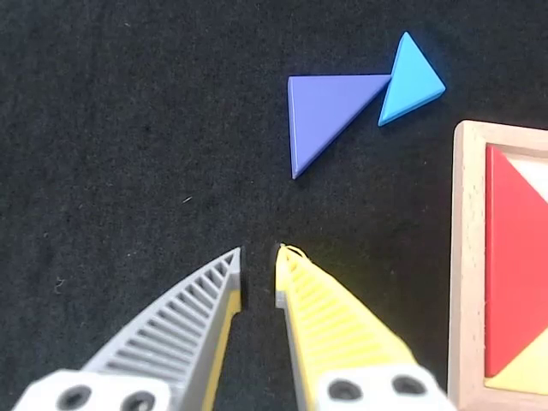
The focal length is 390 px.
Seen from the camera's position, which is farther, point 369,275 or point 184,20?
point 184,20

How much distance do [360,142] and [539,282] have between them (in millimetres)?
92

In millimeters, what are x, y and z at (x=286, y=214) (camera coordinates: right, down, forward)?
(10, 6, 171)

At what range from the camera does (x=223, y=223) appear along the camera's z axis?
0.557 ft

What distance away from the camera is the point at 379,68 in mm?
187

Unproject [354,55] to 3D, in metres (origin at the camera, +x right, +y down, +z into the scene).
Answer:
(0.043, -0.070, 0.189)

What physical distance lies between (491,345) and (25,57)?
0.792 feet

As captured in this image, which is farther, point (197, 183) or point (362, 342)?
point (197, 183)

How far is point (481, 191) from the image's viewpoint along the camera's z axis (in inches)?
6.58

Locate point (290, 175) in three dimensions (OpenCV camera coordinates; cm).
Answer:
(1.2, -1.1, 17.5)

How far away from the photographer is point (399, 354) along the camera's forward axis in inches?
3.28

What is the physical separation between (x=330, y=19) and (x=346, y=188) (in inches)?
3.43

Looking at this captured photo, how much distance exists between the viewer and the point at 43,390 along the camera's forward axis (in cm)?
6.9

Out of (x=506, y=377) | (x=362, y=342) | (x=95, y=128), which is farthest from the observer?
(x=95, y=128)

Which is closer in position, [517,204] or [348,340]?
[348,340]

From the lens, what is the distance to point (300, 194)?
173 mm

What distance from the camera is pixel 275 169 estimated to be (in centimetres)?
17.6

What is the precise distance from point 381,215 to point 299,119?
5.6 cm

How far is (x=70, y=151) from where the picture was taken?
0.580 ft

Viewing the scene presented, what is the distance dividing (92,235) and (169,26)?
107 millimetres

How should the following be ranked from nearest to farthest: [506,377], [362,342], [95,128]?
[362,342] < [506,377] < [95,128]

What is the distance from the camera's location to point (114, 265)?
0.166 m

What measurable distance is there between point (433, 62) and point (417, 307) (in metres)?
0.116
